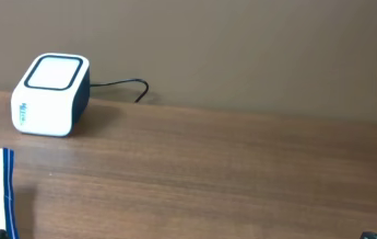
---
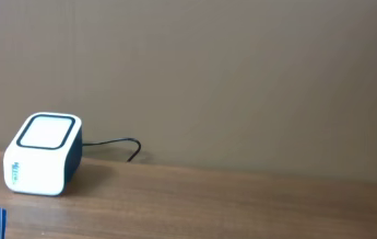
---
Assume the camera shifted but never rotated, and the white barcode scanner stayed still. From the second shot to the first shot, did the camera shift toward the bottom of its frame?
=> Yes.
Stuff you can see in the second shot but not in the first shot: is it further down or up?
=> Up.
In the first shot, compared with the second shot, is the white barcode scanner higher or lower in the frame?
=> Higher.
